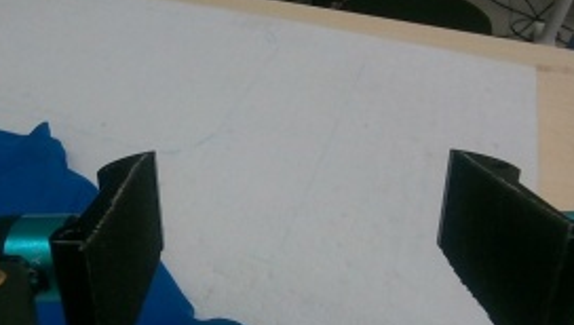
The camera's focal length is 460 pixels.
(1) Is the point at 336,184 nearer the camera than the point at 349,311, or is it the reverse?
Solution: the point at 349,311
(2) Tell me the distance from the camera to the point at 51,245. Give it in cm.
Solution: about 6.9 centimetres
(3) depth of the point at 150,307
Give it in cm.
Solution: about 20.0 centimetres
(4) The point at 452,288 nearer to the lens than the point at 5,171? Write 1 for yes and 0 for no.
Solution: 1
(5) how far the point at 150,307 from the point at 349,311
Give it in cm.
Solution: about 9.0 centimetres
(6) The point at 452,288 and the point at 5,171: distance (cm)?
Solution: about 25.2 centimetres
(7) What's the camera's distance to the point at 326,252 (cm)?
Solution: about 23.4 centimetres
